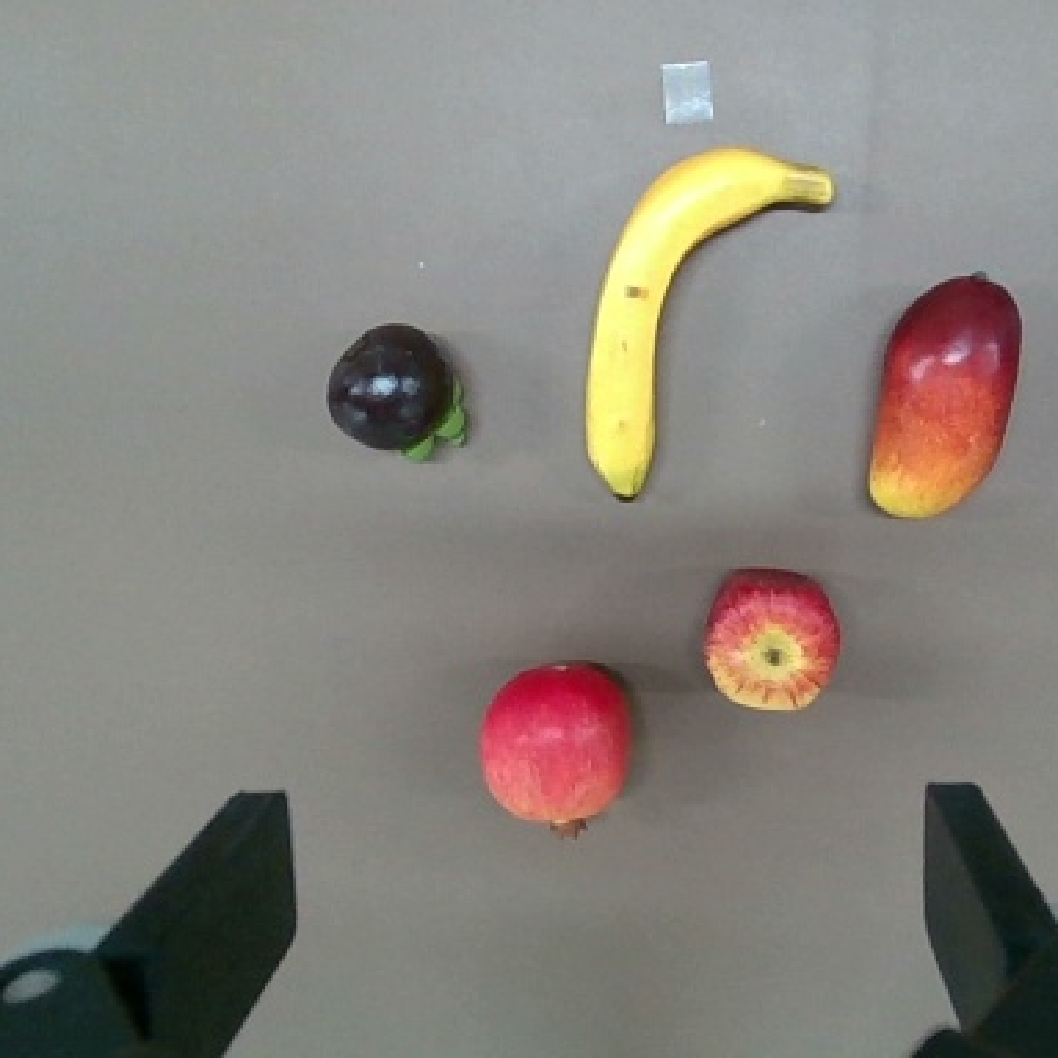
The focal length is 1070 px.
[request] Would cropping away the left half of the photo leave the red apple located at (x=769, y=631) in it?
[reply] yes
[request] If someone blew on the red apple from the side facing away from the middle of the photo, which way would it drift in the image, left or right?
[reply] left
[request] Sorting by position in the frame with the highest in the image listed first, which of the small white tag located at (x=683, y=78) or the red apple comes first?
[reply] the small white tag
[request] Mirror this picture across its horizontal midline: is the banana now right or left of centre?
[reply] right
